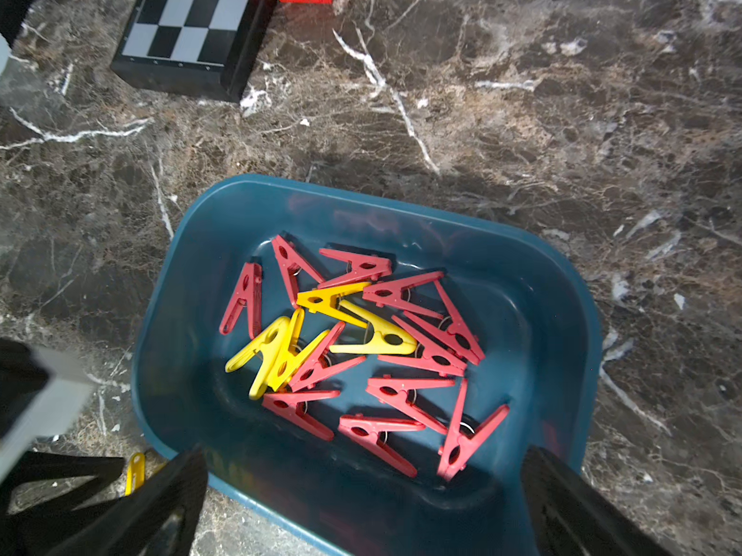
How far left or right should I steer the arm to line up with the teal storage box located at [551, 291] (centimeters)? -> 10.1 centimeters right to line up with the teal storage box located at [551, 291].
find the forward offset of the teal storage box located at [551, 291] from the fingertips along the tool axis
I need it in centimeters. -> Approx. 8.9 centimeters.
